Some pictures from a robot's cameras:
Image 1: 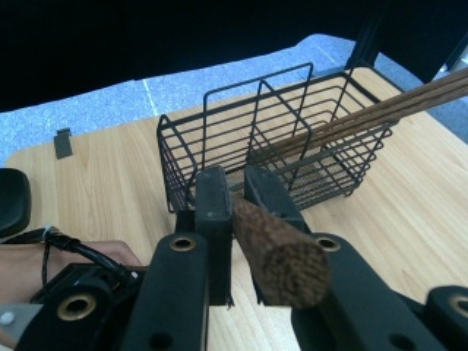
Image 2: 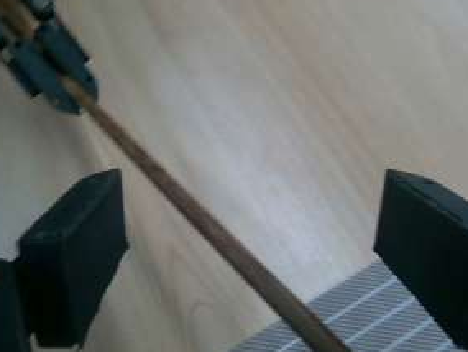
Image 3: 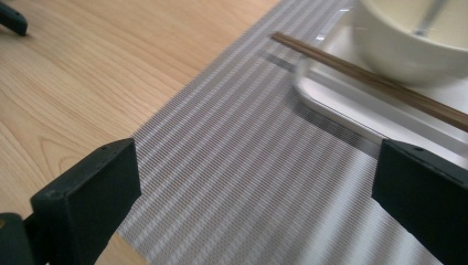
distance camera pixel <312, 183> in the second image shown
Approx. 8 inches.

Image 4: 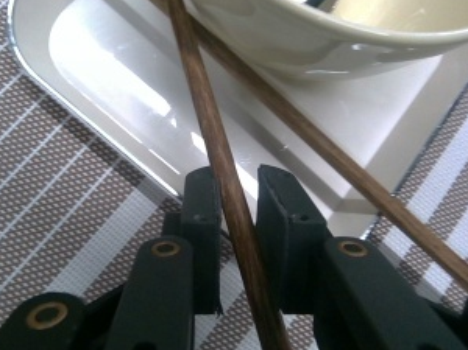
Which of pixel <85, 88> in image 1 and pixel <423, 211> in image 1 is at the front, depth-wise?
Pixel <423, 211> in image 1.

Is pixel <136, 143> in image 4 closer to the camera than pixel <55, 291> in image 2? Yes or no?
No.

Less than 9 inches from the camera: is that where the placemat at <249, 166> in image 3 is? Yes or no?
Yes.

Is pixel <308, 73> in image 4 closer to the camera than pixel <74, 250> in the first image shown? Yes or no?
Yes.

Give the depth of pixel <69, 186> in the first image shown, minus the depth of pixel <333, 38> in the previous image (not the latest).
5 inches.

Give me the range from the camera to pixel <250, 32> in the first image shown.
Approx. 53 inches.

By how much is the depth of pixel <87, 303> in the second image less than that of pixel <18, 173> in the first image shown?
11 inches.

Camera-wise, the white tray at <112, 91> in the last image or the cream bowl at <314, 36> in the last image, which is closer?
The cream bowl.

